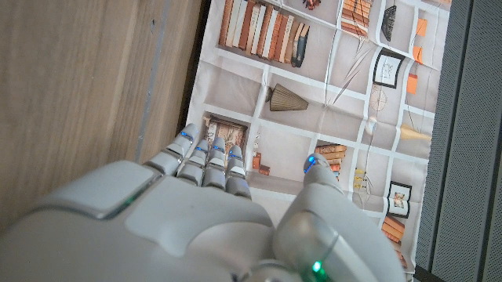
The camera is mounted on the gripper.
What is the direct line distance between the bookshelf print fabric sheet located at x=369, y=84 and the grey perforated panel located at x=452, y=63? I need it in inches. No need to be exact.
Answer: 45 inches
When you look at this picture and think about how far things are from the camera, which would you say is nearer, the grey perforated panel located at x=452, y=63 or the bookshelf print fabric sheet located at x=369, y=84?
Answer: the bookshelf print fabric sheet
